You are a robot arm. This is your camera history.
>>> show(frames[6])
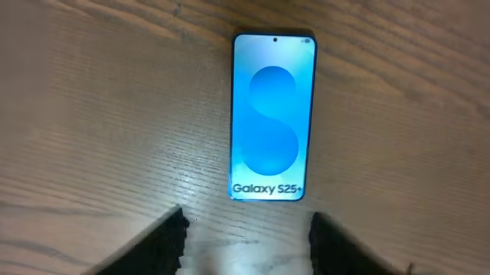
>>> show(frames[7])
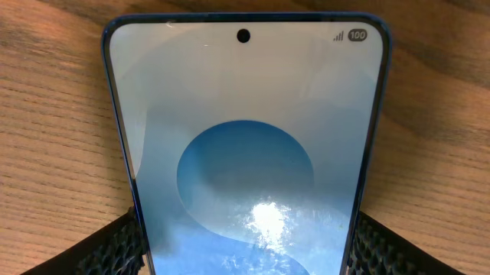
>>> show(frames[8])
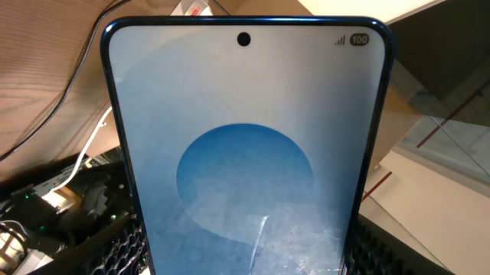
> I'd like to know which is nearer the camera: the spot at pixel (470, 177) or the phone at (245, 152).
the phone at (245, 152)
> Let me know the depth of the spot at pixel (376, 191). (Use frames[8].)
around 2839 mm
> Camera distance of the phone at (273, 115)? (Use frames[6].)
around 231 mm
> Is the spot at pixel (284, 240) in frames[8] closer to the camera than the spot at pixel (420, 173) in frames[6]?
yes
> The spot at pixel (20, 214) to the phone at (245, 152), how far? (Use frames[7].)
around 93 mm
